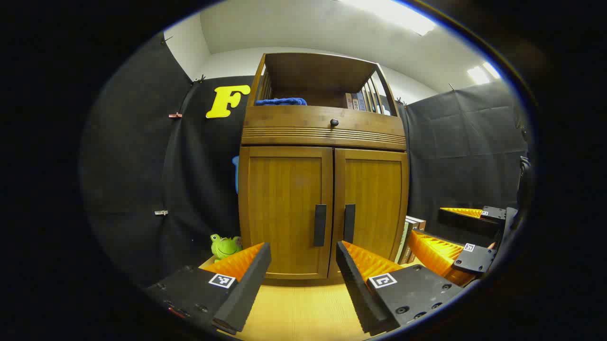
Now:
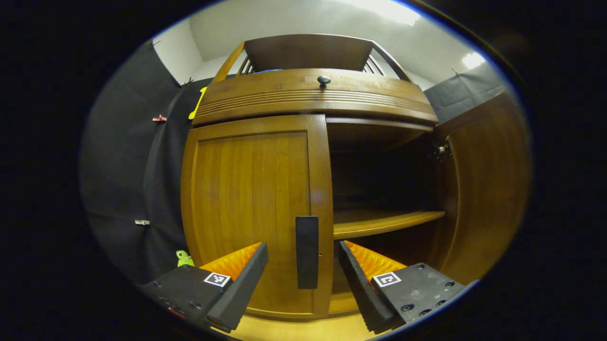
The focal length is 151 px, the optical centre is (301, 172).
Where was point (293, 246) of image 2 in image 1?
[311, 222]
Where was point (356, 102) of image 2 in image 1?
[353, 139]
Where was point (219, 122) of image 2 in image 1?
[263, 145]
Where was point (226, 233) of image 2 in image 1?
[271, 216]
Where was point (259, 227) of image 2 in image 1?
[292, 211]
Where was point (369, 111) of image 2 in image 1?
[361, 145]
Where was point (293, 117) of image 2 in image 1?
[313, 148]
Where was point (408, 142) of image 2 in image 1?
hidden
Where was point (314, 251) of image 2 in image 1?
[323, 223]
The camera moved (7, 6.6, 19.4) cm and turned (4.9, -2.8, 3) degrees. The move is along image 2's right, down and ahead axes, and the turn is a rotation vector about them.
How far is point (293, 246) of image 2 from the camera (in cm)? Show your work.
Same point in image 1: (311, 222)
Lens distortion: too large to triangulate
Estimated depth ≈ 21.6 cm
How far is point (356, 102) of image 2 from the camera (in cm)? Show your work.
Same point in image 1: (353, 139)
Lens distortion: too large to triangulate
Estimated depth ≈ 25.2 cm
